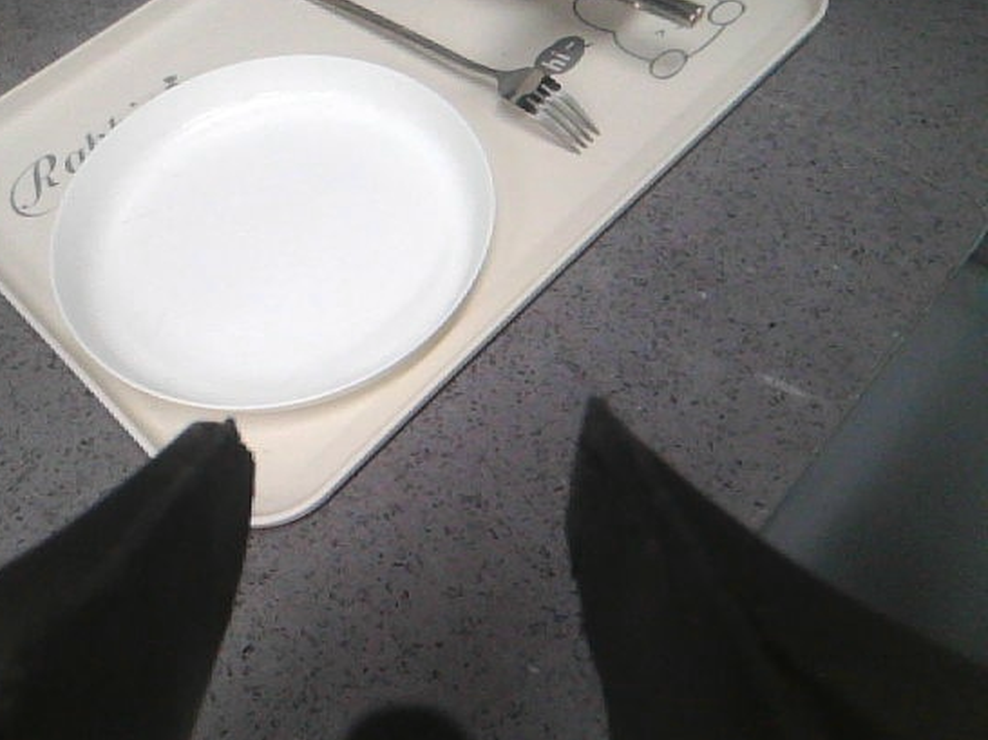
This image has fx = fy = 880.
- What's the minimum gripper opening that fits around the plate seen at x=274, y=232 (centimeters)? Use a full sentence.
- The plate seen at x=274, y=232 is roughly 18.1 centimeters across.
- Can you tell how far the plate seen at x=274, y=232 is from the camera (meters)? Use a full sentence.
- From the viewpoint of this photo, the plate seen at x=274, y=232 is 0.380 meters away.
